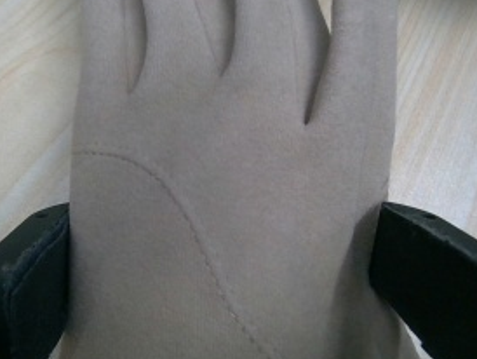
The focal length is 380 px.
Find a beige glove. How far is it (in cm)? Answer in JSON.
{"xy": [232, 318], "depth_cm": 7.9}
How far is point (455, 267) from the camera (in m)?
0.07
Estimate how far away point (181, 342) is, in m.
0.08
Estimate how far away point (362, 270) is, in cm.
9.0
